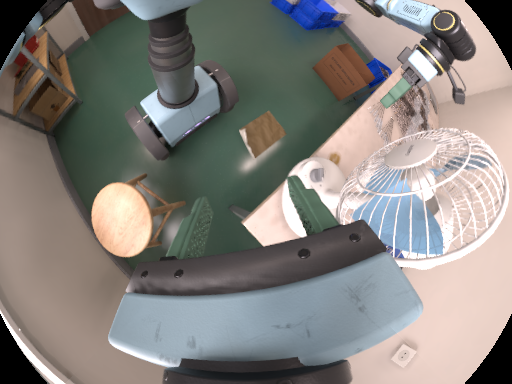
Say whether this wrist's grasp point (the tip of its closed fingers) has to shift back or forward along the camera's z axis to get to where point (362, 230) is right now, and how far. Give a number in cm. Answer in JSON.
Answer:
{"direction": "back", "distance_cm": 9.5}

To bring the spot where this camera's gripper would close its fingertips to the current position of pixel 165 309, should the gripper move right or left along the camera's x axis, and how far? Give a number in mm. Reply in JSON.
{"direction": "left", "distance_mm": 25}

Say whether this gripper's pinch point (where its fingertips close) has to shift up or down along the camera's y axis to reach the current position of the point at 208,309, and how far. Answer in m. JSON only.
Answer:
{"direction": "down", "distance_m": 0.033}

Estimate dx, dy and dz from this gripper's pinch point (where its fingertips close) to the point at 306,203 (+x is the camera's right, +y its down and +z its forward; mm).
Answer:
(39, 4, -48)

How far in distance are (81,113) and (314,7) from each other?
2.40 metres

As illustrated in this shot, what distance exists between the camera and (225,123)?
3.467 feet

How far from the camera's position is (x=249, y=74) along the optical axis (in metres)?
1.10

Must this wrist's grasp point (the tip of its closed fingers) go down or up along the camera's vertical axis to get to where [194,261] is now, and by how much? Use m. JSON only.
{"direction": "down", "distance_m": 0.026}

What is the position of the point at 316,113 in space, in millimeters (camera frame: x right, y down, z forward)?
(511, -663, 1276)

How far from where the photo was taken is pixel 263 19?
114.5 centimetres

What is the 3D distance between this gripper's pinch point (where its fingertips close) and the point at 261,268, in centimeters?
10.0

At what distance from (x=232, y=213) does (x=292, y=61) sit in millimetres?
1427

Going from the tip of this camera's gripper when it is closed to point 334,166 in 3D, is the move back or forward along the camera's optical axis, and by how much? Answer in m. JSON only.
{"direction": "forward", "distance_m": 0.257}

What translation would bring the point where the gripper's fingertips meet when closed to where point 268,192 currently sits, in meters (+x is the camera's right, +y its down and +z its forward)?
(0.091, 0.000, 0.991)

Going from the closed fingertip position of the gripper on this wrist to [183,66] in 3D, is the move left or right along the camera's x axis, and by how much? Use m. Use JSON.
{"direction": "left", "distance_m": 0.223}

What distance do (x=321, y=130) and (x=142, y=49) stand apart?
1690 mm

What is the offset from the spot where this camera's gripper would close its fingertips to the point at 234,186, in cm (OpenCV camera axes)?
(-12.9, -3.8, 92.4)

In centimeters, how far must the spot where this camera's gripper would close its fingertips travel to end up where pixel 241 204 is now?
94.4

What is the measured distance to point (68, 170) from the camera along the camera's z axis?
69.6 centimetres

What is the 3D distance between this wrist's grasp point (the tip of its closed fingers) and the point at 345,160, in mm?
408
